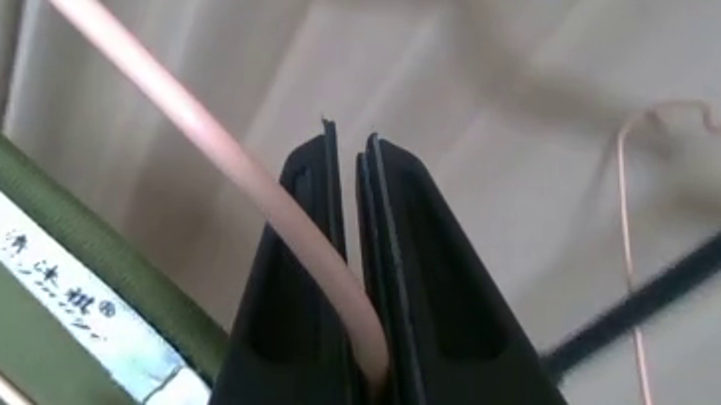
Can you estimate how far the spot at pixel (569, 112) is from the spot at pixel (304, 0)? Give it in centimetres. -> approx. 25.1 centimetres
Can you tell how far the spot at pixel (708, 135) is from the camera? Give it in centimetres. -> approx. 57.0 centimetres
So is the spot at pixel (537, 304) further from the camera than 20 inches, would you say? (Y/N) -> Y
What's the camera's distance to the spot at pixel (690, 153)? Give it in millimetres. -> approx. 586 millimetres
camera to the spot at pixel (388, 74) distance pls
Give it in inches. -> approx. 23.3 inches
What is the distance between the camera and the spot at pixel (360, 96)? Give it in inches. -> approx. 24.3 inches
